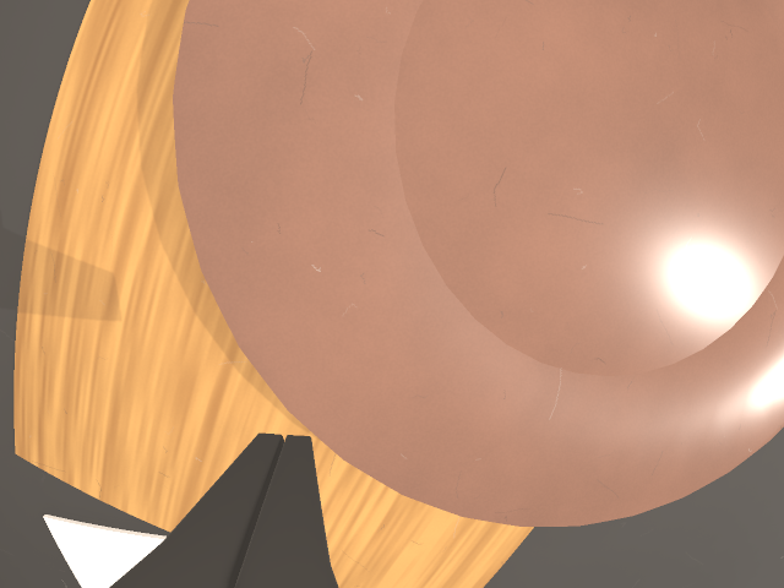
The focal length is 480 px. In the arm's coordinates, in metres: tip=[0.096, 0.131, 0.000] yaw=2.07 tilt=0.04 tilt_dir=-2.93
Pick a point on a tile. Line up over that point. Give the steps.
Tile: at (99, 550)
Spot straight below the gripper: (312, 365)
Offset right in the image ≈ -0.109 m
Offset up in the image ≈ -0.112 m
Image right, in the arm's axes = (cos(yaw), sin(yaw)) = (cos(2.07), sin(2.07)) = (-0.479, 0.878)
Image up, in the arm's axes = (-sin(yaw), cos(yaw)) = (-0.878, -0.479)
Move = offset right * image right + offset up * image up = -0.109 * (-0.479, 0.878) + (-0.112) * (-0.878, -0.479) = (0.151, -0.042) m
Goal = tip + move = (0.096, 0.131) + (0.151, -0.042) = (0.247, 0.089) m
Length of the move = sqrt(0.151^2 + (-0.042)^2) = 0.157 m
Lined up before the move (within 0.02 m)? 0.157 >= 0.02, so no
